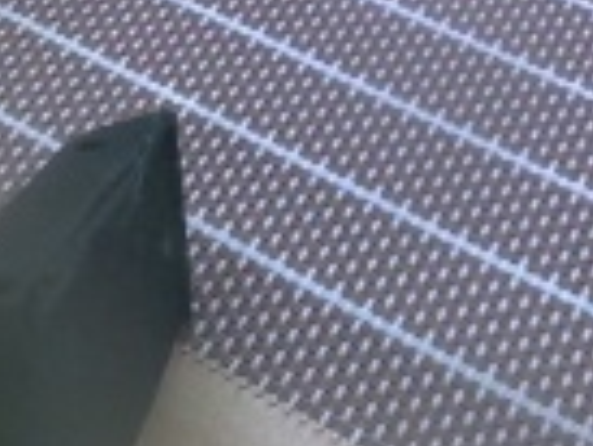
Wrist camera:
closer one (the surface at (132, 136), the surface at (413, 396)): the surface at (132, 136)
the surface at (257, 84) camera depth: 12.1 centimetres
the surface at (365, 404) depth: 10.4 centimetres
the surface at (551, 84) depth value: 11.6 centimetres
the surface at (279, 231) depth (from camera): 11.3 centimetres
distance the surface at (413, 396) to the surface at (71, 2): 7.0 centimetres
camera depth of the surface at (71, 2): 13.0 centimetres
